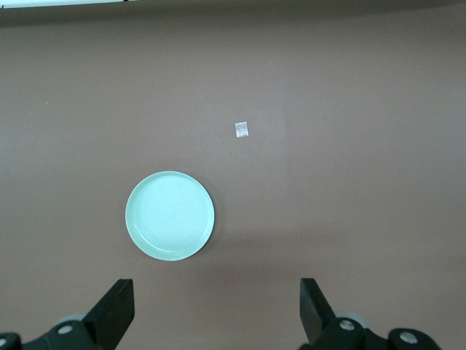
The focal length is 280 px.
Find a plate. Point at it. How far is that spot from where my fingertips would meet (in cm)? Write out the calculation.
Where the fingertips would meet: pixel (217, 285), depth ~ 16.4 cm
Plate: pixel (169, 215), depth ~ 59.6 cm
Ahead = object depth - fingertip depth = 59.6 - 16.4 = 43.2 cm
Right of the fingertips ~ -12.9 cm
Down from the fingertips ~ 1.6 cm
Straight-line distance = sqrt(ahead**2 + right**2 + down**2) = sqrt(43.2**2 + (-12.9)**2 + 1.6**2) = 45.1 cm
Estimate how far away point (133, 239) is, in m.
0.59
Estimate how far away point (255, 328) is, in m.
0.61
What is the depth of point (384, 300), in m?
0.59
